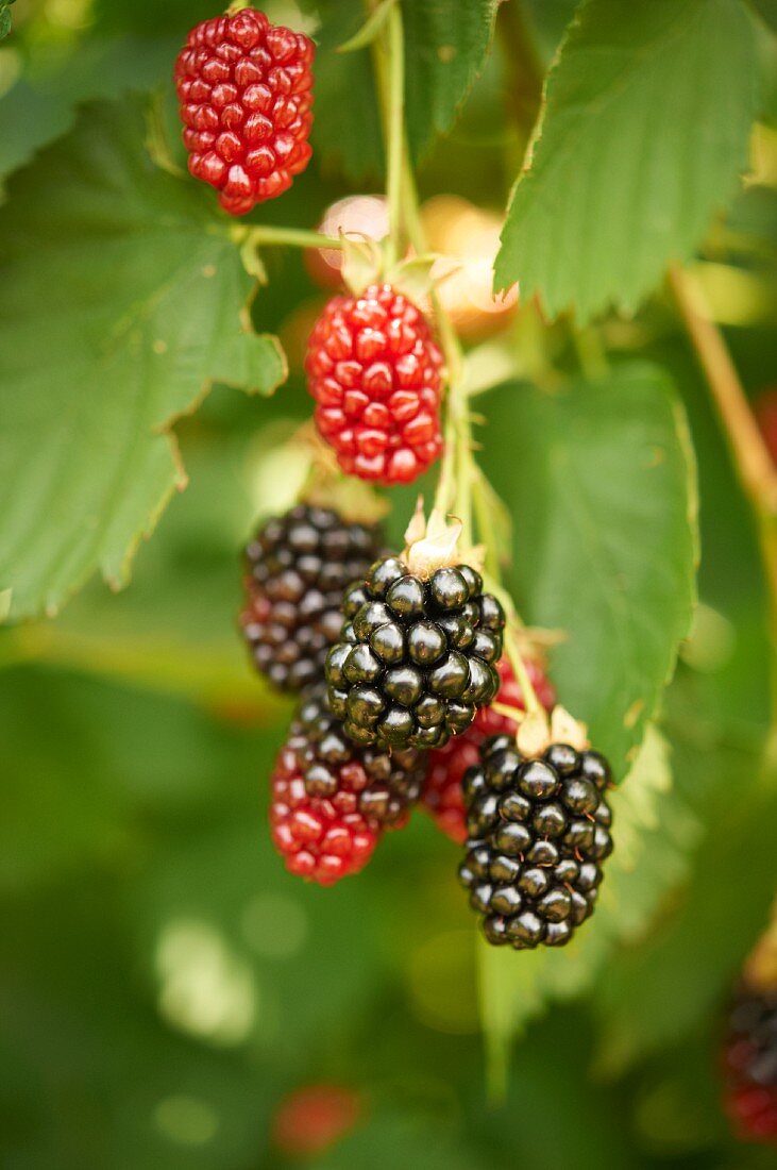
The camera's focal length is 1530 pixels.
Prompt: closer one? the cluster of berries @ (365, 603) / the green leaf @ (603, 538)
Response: The cluster of berries

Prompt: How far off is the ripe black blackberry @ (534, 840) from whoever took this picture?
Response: 18.2 cm

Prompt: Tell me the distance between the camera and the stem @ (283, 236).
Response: 20.1 cm

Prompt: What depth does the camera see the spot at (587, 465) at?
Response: 23.3 cm

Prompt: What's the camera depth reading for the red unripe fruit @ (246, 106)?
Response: 18.2 cm

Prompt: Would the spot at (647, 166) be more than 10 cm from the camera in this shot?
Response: Yes

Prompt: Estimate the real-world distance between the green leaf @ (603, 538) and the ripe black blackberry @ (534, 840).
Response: 5.7 cm

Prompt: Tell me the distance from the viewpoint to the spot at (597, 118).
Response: 20.3 cm

